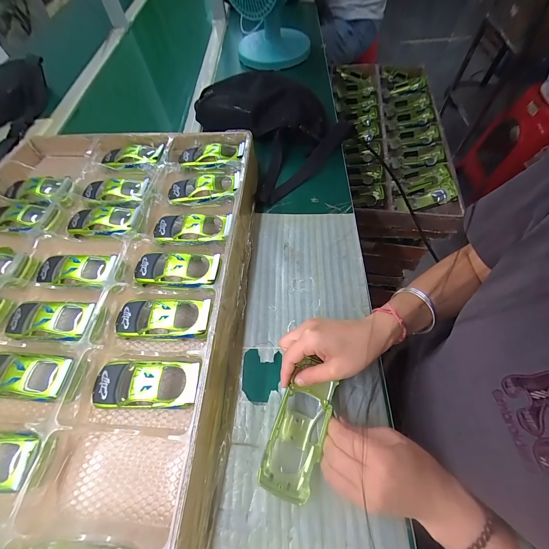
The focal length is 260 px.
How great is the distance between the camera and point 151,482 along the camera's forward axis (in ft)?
0.872

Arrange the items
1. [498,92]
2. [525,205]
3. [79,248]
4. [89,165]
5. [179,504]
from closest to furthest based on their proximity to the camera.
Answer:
1. [179,504]
2. [525,205]
3. [79,248]
4. [89,165]
5. [498,92]

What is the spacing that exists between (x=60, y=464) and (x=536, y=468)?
42.6 cm

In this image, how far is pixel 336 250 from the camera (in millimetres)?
405

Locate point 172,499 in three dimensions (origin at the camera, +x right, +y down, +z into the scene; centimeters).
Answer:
(-10.3, 22.7, 25.7)

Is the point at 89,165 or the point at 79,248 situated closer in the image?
the point at 79,248

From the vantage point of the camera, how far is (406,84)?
2.552 ft

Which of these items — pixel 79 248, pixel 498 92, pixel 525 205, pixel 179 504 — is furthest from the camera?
pixel 498 92

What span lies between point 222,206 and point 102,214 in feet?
0.610

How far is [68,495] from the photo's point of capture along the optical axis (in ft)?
0.861

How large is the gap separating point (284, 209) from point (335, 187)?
0.100 meters

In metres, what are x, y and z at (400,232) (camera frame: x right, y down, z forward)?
(0.296, -0.098, 0.599)

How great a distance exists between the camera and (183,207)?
0.431 meters

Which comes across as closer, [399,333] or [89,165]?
[399,333]

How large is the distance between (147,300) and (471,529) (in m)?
0.403

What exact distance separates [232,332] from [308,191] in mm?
280

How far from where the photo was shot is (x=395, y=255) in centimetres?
66.0

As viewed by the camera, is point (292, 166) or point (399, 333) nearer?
point (399, 333)

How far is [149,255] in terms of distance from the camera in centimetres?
37.8

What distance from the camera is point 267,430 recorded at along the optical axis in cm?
29.0

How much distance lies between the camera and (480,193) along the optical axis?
1213 mm

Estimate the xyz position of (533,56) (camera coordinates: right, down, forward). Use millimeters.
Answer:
(1086, -911, 1070)

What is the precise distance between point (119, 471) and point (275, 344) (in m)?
0.213
